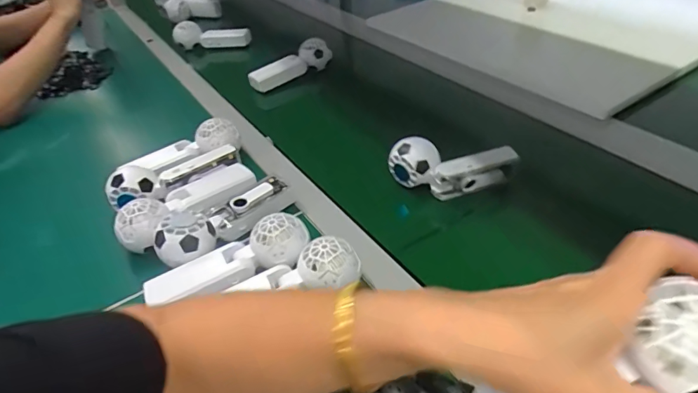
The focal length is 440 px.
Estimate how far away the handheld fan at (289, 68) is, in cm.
84.2
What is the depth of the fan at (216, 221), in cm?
50.4
